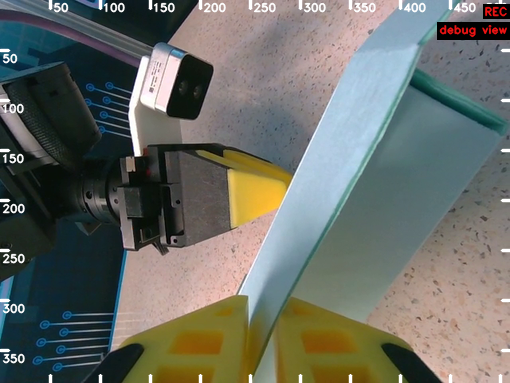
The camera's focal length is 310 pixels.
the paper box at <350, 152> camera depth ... 7.0 centimetres
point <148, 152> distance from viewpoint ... 19.9 centimetres
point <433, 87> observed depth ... 9.5 centimetres
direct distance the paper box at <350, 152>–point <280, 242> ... 3.1 centimetres
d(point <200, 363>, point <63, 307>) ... 78.6 centimetres
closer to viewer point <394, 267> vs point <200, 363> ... point <200, 363>
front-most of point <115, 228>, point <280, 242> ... point <280, 242>
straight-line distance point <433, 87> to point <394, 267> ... 6.5 centimetres
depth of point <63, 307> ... 68.7 centimetres
